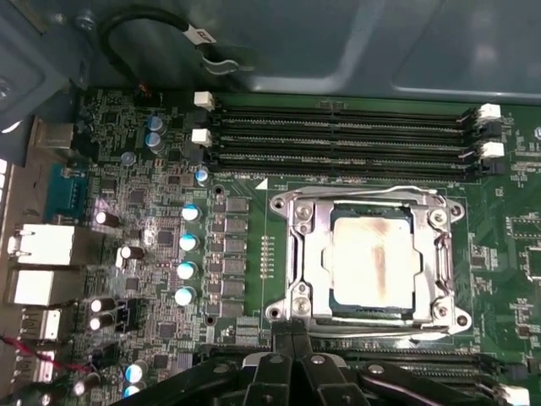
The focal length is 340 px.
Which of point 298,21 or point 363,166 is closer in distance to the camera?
point 298,21

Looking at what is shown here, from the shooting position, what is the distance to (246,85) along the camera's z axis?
0.19 metres

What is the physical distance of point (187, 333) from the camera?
0.17 metres

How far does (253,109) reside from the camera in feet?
0.60

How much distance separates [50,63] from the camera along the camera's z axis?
0.12 m

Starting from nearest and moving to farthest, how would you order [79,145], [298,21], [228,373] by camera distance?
[228,373], [298,21], [79,145]

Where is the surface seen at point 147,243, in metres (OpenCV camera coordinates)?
(-0.062, 0.019, 0.172)

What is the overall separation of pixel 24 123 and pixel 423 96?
7.85 inches

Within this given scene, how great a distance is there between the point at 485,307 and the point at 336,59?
14.6 centimetres

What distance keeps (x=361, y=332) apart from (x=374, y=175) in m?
0.08

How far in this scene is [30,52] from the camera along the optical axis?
0.12 meters

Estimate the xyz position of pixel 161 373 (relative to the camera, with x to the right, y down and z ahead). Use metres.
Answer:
(-0.052, 0.081, 0.161)

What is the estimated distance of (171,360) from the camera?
16.3cm

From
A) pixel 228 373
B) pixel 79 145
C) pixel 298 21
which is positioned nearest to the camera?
pixel 228 373

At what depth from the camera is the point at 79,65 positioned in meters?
0.14

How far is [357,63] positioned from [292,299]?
0.12m

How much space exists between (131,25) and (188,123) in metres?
0.06

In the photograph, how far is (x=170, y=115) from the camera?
0.18 metres

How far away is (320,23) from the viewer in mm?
138

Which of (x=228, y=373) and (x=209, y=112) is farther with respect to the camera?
(x=209, y=112)

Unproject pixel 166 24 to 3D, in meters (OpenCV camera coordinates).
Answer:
(-0.043, -0.076, 0.139)

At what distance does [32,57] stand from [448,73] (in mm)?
180
